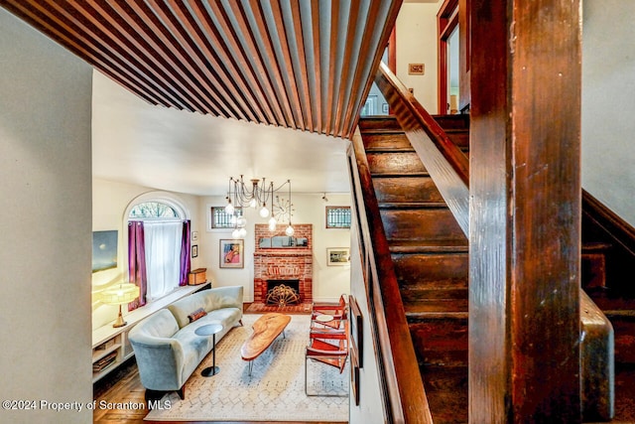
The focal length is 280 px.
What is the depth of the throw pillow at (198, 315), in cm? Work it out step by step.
Opposite edges: (189, 322), (206, 312)
Actual span ≈ 40.0 cm
Span in pixels = √((206 − 189)² + (322 − 312)²) = 20 px
Distance = focal length × actual span ÷ span in pixels = 280 × 40.0 ÷ 20 = 560.0 cm
